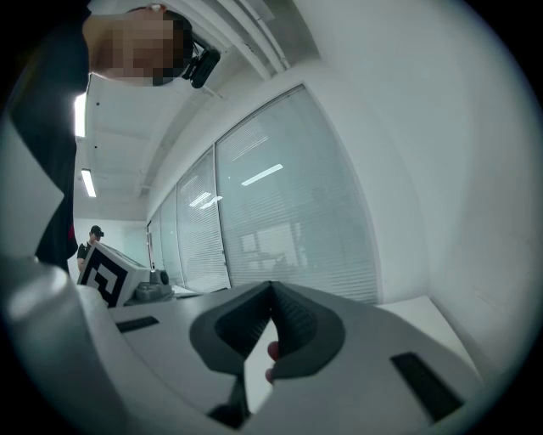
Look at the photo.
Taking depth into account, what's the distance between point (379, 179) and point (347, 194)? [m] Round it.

0.19 m

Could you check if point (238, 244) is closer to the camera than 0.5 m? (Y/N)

N

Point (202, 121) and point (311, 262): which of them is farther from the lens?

Point (202, 121), I'd say.

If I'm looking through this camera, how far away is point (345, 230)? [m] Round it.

It's roughly 0.60 m from the lens.

